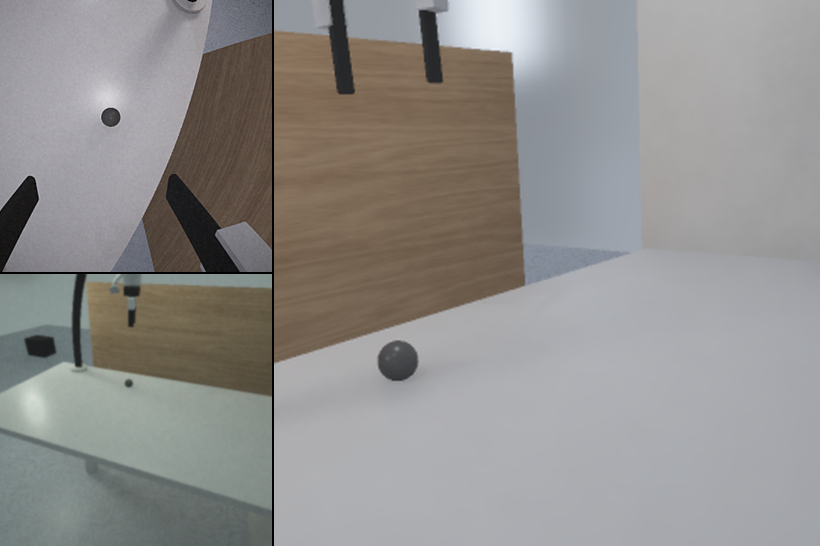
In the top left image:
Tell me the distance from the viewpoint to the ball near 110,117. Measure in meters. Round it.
0.35 meters.
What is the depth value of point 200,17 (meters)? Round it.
0.36 meters.
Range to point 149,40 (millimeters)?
357 millimeters.
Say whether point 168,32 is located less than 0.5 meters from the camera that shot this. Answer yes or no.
Yes.
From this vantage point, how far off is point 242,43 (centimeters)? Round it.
69 centimeters.
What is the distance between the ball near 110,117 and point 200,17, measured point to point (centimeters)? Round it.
33 centimeters.
